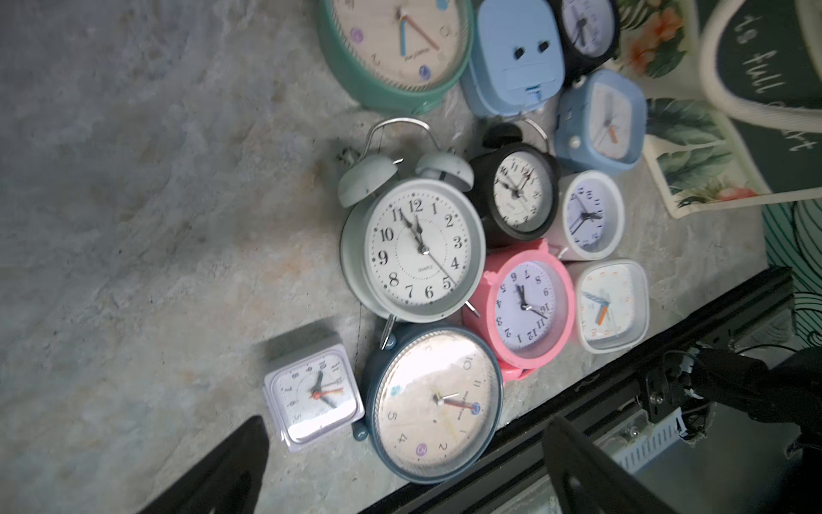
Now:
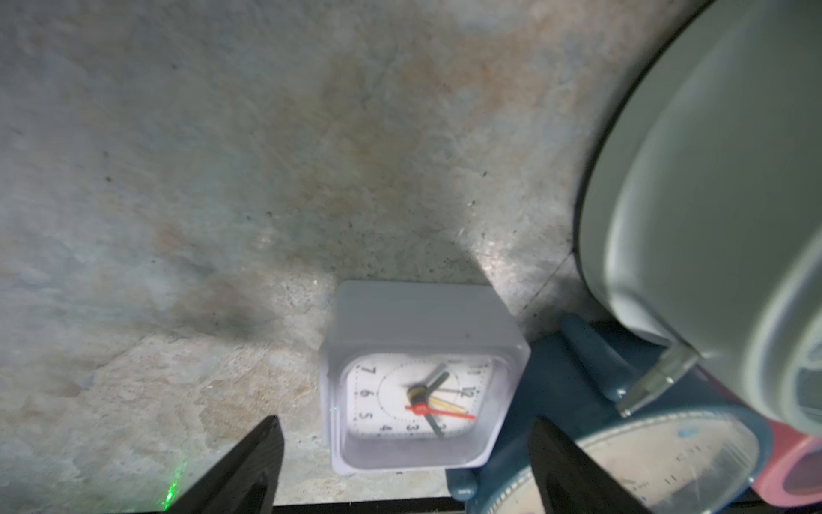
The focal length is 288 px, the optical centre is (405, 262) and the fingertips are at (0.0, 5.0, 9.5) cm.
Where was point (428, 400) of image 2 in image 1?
[321, 391]
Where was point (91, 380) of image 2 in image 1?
[153, 484]
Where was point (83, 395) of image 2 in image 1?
[146, 500]
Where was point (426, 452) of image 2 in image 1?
[333, 420]
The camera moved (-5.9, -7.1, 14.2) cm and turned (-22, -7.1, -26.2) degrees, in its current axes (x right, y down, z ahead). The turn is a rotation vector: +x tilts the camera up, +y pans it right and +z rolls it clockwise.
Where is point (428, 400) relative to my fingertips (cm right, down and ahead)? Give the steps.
Match in image 1: (321, 391)
Lens distortion: small
Corrected for the turn = (321, 391) rotated by (22, 7.1, 26.2) degrees = (342, 237)
Shift in y = 237 - 400 = -163 px
Pixels from centre = 237 - 262 = -25 px
Depth = (focal length · move down - pixels from centre · move ahead) / shift = (288 · (-7.1) - (-25) · 14.2) / (-163) = (-2044.8 - (-355)) / (-163) = -1689.8 / (-163) = 10.4 cm
Right of the camera ≈ 0.8 cm
Down from the camera ≈ 4.6 cm
From the fingertips = (right, down, depth) - fingertips = (0.8, 4.6, 10.4) - (0.0, 5.0, 9.5) = (0.8, -0.4, 0.9) cm
Between the fingers? maybe
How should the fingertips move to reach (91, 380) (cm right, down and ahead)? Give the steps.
Match in image 1: (153, 484)
Lens distortion: small, but non-square pixels can throw off triangulation
Estimated depth ≈ 11.3 cm
Right of the camera ≈ -12.4 cm
Down from the camera ≈ 4.3 cm
From the fingertips = (right, down, depth) - fingertips = (-12.4, 4.3, 11.3) - (0.0, 5.0, 9.5) = (-12.4, -0.7, 1.8) cm
Between the fingers? no
